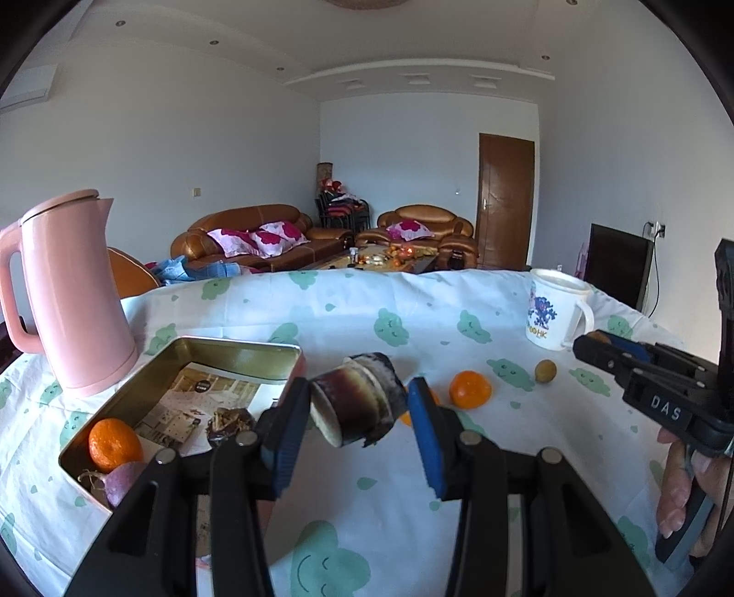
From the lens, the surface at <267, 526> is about 0.13 m away.
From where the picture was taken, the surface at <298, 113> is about 3.46 m away.
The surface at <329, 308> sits 0.39 m from the camera.
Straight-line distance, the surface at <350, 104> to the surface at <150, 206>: 3.60 m.
